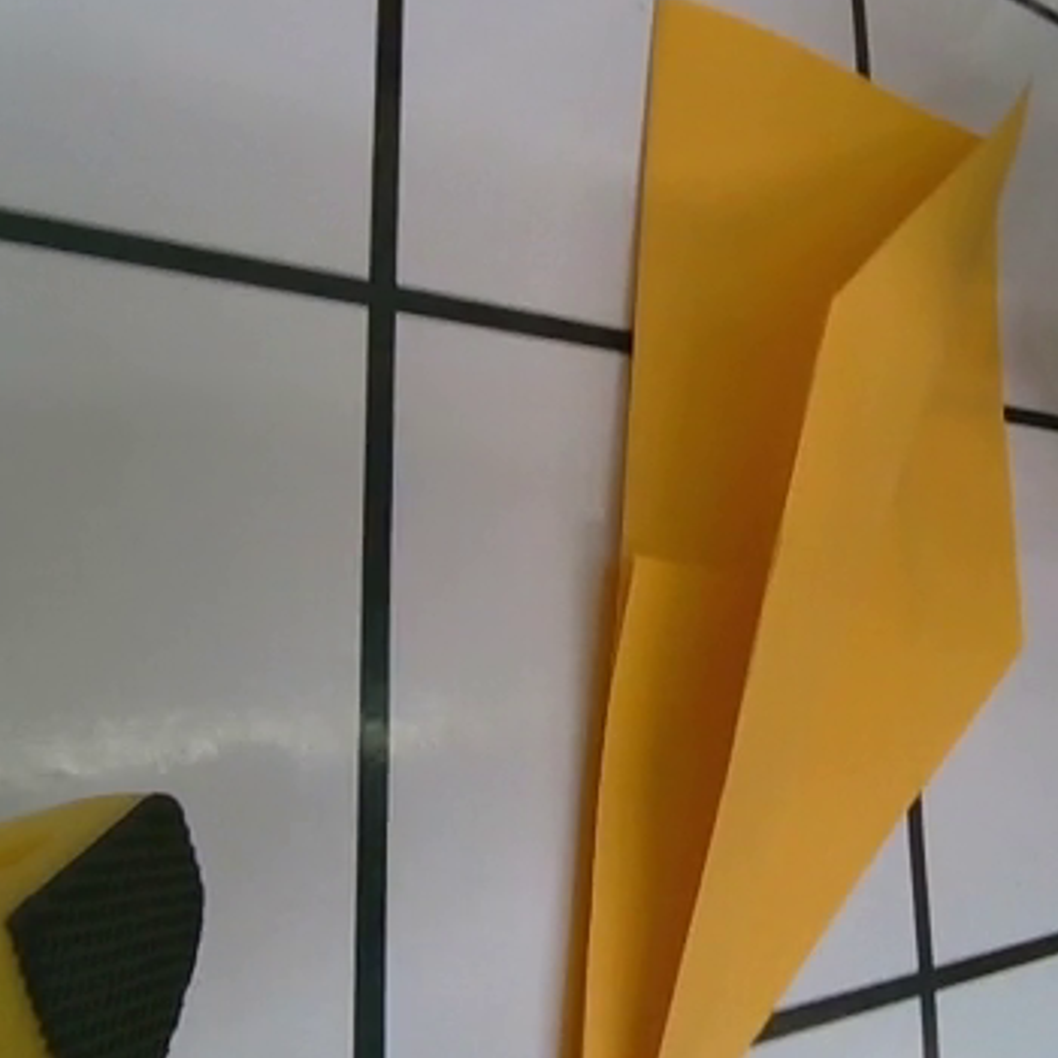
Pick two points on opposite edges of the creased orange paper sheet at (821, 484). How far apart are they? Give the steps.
Actual size: about 15.9 cm
Endpoints: (775, 1002), (858, 81)
Apparent size = sqrt((858 - 775)^2 + (1002 - 81)^2) = 925 px
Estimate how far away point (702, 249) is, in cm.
19.3
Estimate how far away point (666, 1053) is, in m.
0.158
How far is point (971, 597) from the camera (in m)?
0.221
